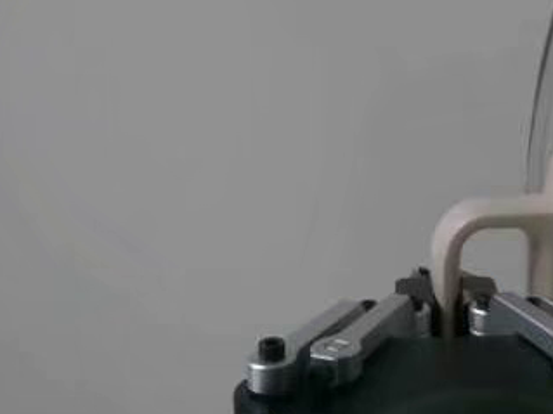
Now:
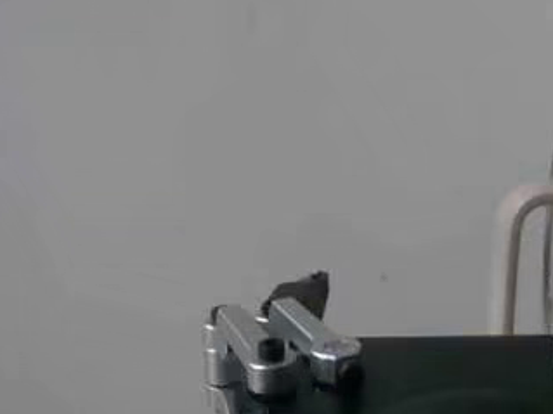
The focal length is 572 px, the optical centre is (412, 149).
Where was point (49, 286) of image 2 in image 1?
[154, 122]
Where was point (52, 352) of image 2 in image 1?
[163, 183]
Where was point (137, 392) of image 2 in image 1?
[242, 218]
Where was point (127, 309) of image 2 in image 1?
[227, 141]
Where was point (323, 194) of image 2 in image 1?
[408, 21]
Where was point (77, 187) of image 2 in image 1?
[171, 26]
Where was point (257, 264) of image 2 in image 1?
[347, 93]
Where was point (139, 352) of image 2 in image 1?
[241, 181]
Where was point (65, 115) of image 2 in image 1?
out of view
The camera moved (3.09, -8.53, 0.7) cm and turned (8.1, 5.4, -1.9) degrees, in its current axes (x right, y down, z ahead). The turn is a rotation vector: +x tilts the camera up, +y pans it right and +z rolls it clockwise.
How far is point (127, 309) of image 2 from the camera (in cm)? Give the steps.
Match in image 1: (227, 141)
Lens distortion: small
Corrected for the turn = (227, 141) rotated by (-8.1, -5.4, 1.9) degrees = (163, 216)
Shift in y = 216 - 309 = -93 px
Pixels from centre = 216 - 149 = 67 px
Depth = (focal length * move down - pixels from centre * move ahead) / shift = (572 * (-8.53) - 67 * 0.7) / (-93) = (-4879.16 - 46.9) / (-93) = -4926.06 / (-93) = 53.0 cm
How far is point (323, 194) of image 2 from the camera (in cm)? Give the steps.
Match in image 1: (408, 21)
Lens distortion: small
Corrected for the turn = (408, 21) rotated by (-8.1, -5.4, 1.9) degrees = (357, 103)
Shift in y = 103 - 194 = -91 px
Pixels from centre = 103 - 149 = -46 px
Depth = (focal length * move down - pixels from centre * move ahead) / shift = (572 * (-8.53) - (-46) * 0.7) / (-91) = (-4879.16 - (-32.2)) / (-91) = -4846.96 / (-91) = 53.3 cm
